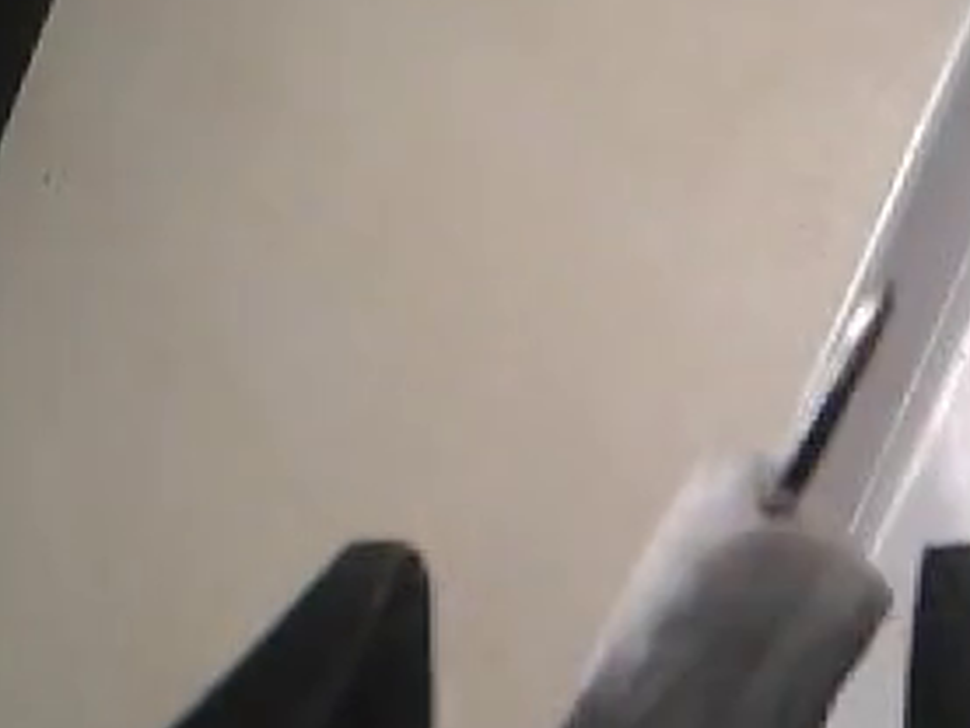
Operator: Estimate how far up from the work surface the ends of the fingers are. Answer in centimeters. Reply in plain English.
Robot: I'd estimate 10.1 centimetres.
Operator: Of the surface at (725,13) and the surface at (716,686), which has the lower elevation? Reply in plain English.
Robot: The surface at (725,13) is lower.
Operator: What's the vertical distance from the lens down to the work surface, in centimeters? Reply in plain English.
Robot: The camera is at 17.1 centimetres.
